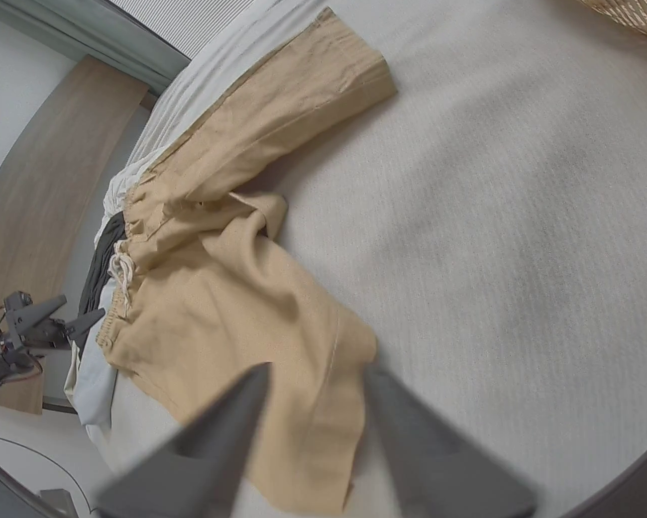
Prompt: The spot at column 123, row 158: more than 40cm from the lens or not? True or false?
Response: True

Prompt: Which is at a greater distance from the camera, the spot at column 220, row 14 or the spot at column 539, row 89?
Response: The spot at column 220, row 14

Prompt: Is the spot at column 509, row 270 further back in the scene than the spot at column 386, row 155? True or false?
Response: False

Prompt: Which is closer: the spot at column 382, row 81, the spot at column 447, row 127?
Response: The spot at column 447, row 127

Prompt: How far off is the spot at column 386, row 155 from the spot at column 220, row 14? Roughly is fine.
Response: 130cm

